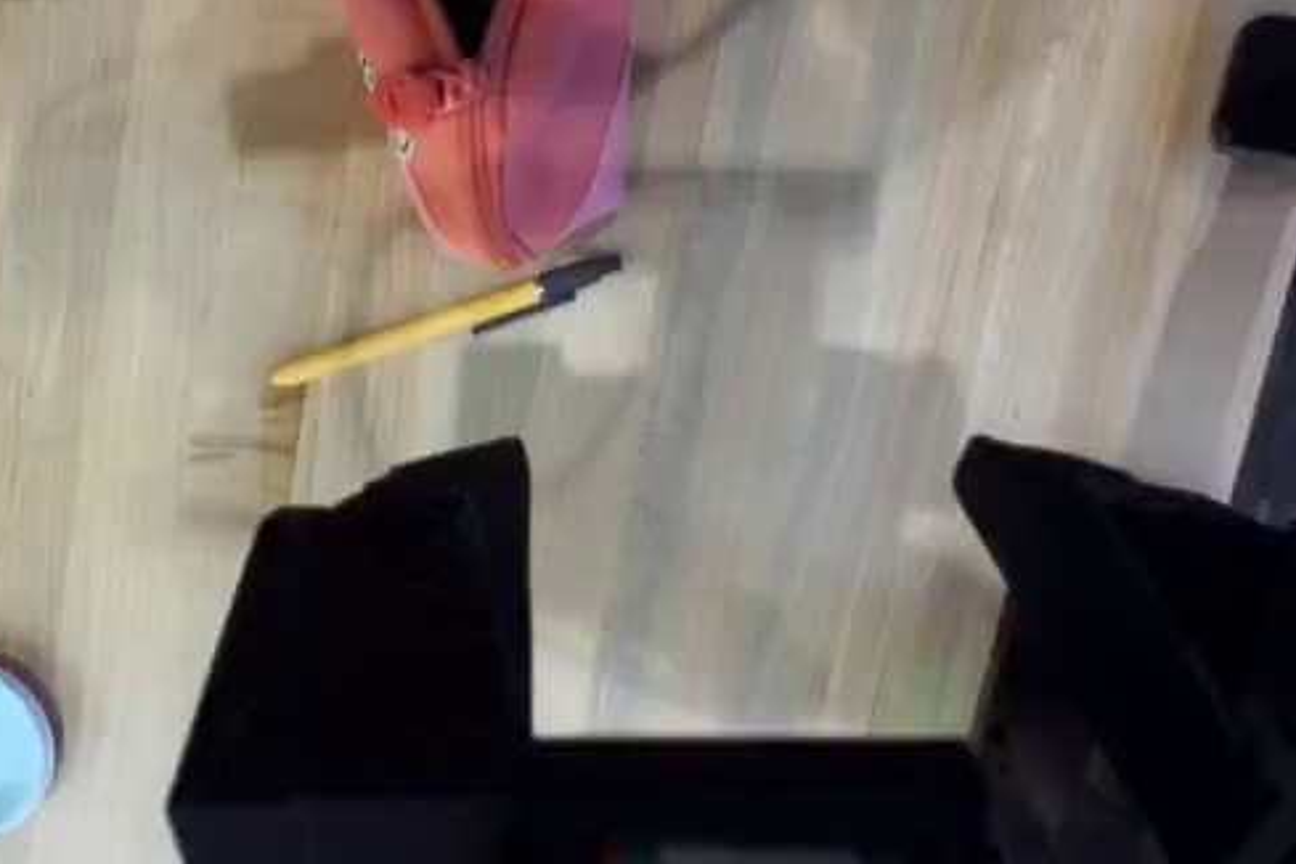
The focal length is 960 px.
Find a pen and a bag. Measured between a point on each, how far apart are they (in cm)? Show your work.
Pen: pixel (552, 290), depth ≈ 37.4 cm
Bag: pixel (494, 70), depth ≈ 28.6 cm
Difference in the image plane ≈ 5.9 cm
Depth difference = 37.4 − 28.6 = 8.8 cm
Distance = √(difference in the image plane² + depth difference²) = √(5.9² + 8.8²) = 10.6 cm
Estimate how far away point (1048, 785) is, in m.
0.347
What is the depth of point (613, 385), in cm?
38.2
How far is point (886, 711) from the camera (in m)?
0.386
